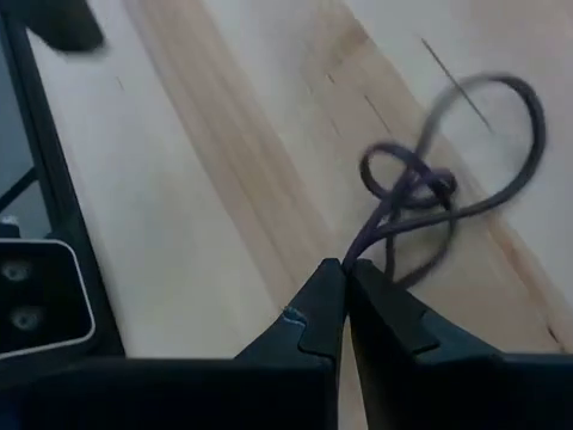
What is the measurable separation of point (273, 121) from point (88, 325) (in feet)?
0.332

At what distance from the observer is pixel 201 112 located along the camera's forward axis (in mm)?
156

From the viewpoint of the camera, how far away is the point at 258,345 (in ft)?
0.205

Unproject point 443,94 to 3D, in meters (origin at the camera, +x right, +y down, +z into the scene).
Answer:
(0.047, -0.036, 0.112)

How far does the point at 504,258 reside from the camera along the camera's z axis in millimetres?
98

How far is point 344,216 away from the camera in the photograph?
12.1 centimetres

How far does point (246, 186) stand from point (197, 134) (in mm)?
33

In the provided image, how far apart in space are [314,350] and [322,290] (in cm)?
2.4

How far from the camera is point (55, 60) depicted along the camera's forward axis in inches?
8.28

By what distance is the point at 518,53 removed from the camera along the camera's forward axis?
0.339 ft

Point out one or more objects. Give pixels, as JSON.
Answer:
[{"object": "dark rubber band", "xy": [448, 179]}]

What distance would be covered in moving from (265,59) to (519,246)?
10.7 centimetres

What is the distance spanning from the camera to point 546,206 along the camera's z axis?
95mm

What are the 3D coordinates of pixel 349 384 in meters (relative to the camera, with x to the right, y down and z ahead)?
(0.019, 0.050, 0.113)

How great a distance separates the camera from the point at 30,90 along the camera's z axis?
0.707 ft

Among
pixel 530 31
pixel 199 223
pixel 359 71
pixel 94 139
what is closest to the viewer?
pixel 530 31

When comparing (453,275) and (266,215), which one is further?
(266,215)

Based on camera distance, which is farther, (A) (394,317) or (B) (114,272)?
(B) (114,272)
